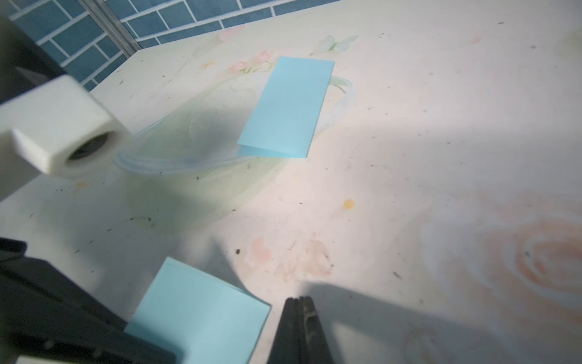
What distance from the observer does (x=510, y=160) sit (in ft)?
0.359

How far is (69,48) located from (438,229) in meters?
0.743

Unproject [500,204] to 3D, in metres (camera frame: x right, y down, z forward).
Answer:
(0.101, 0.007, 0.100)

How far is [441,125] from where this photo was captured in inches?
5.26

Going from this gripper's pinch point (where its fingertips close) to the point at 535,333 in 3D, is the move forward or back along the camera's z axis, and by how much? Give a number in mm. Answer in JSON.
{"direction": "back", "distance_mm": 20}

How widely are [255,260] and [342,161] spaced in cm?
8.3

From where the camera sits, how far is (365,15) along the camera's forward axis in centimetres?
24.8

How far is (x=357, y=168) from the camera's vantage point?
135 millimetres

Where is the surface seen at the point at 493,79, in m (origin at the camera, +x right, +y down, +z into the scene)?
(0.138, -0.070, 0.141)

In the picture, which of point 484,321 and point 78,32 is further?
point 78,32

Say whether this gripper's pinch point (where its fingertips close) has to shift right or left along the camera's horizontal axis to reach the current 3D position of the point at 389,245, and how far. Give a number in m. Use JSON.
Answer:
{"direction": "right", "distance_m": 0.048}

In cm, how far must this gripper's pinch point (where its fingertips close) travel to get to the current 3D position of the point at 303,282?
1.4

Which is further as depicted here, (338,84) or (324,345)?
(338,84)

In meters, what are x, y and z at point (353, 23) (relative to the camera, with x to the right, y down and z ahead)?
(0.072, -0.183, 0.244)

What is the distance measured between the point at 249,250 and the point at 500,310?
0.388ft

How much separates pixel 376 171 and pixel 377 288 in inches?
2.55

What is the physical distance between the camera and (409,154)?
5.09 inches

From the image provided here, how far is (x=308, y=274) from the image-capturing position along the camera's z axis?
4.29 inches

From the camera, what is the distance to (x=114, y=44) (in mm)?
526

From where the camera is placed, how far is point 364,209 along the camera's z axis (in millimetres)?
119

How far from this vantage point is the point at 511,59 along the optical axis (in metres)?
0.146

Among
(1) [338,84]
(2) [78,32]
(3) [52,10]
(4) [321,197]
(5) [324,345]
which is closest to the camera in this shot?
(5) [324,345]

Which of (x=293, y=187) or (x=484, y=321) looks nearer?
(x=484, y=321)

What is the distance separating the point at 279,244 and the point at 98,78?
0.675 meters

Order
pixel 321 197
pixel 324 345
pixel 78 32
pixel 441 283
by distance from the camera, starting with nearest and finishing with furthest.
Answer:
pixel 324 345, pixel 441 283, pixel 321 197, pixel 78 32

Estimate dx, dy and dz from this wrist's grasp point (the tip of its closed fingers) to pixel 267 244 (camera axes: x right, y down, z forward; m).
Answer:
(-0.016, -0.019, 0.030)

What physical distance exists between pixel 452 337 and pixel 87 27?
78.8 centimetres
